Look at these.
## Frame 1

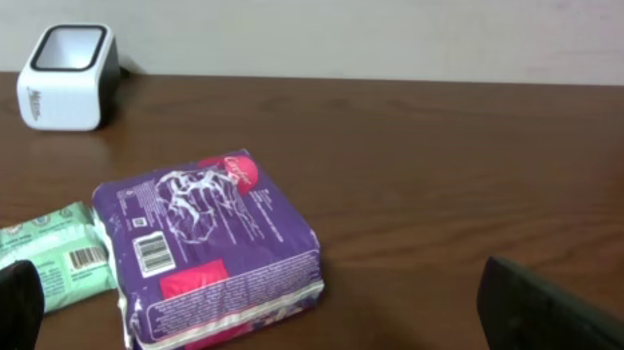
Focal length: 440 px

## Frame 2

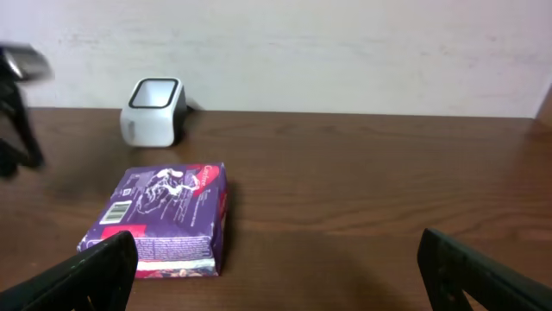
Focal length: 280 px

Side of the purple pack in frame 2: left.
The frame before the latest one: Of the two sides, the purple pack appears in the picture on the left.
